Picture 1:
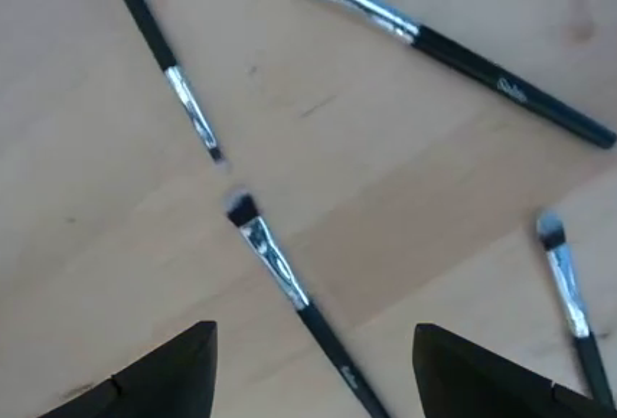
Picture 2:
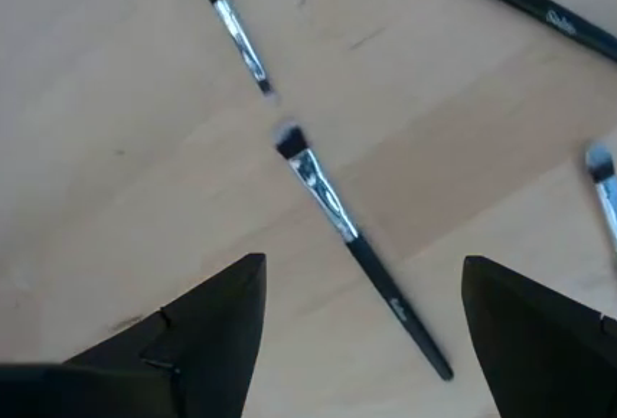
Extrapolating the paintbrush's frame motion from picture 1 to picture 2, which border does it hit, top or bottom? top
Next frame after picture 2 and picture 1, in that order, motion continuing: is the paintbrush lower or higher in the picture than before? lower
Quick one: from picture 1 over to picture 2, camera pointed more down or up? down
